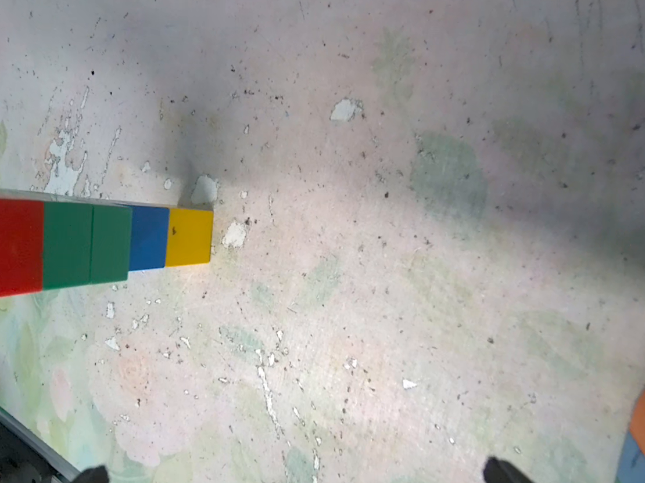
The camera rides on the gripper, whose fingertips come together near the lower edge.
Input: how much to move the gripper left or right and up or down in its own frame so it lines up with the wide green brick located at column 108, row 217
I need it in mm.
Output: left by 78 millimetres, up by 26 millimetres
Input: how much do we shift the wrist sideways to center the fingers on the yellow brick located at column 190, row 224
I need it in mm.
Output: left by 59 millimetres
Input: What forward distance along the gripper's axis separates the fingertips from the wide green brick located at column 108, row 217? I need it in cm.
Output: 9.6 centimetres
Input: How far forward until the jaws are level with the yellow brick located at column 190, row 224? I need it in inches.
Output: 6.1 inches
